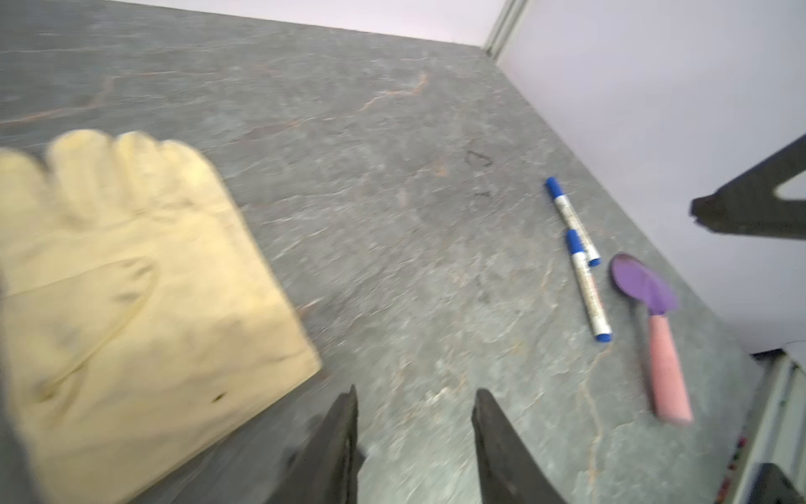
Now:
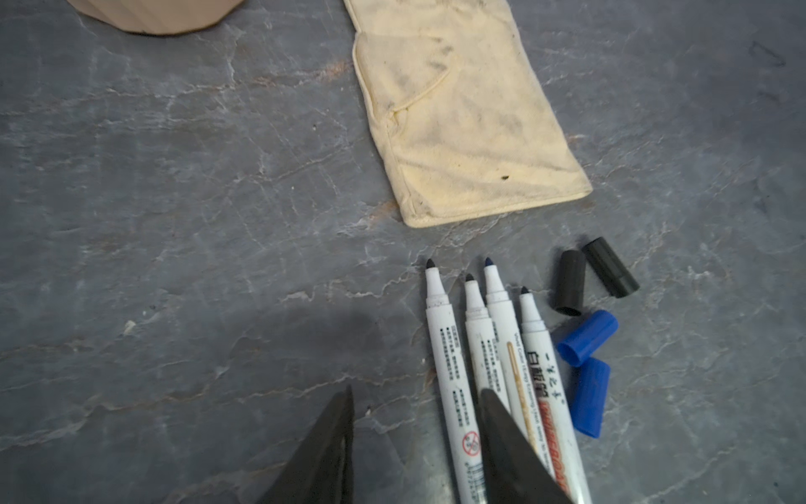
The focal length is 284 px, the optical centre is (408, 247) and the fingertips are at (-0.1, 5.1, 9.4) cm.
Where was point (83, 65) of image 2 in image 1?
out of view
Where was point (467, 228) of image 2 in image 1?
[172, 484]
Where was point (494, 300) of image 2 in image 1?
out of view
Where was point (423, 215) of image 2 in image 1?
out of view
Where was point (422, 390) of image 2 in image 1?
out of view
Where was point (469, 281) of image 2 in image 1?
out of view
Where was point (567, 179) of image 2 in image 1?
[294, 366]
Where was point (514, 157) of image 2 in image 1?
[232, 367]
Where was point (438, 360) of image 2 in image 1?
out of view
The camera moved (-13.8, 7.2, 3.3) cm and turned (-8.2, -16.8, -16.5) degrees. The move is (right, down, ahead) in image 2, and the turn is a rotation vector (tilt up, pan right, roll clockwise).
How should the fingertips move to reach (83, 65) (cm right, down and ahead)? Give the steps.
In image 1: out of view, so can't triangulate
Depth by eye ≈ 15.6 cm
Right of the camera ≈ -18.0 cm
Down from the camera ≈ -9.4 cm
From the fingertips = (right, down, depth) - fingertips = (-18.0, -9.4, 15.6) - (-0.1, 5.1, 9.4) = (-17.9, -14.5, 6.2) cm
If I closed now, would that point be between the fingertips? no
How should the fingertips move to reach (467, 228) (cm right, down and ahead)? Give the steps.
In image 1: (172, 484)
Lens distortion: small
Without the rotation = (172, 484) rotated by (8.2, 16.8, 16.5) degrees = (263, 343)
Disparity in x = 263 - 467 = -204 px
Pixels from centre = 263 - 408 = -145 px
Depth = (focal length × move right - pixels from centre × move ahead) / disparity = (284 × (-13.8) - (-145) × 3.3) / (-204) = (-3919.2 - (-478.5)) / (-204) = -3440.7 / (-204) = 16.9 cm
Right of the camera = (x - centre x) × depth / focal length = (467 - 408) × 16.9 / 284 = 3.5 cm
Down from the camera = (y - centre y) × depth / focal length = (228 - 247) × 16.9 / 284 = -1.1 cm
From the fingertips = (right, down, depth) - fingertips = (3.5, -1.1, 16.9) - (-0.1, 5.1, 9.4) = (3.6, -6.2, 7.5) cm
If I closed now, would that point be between the fingertips? no
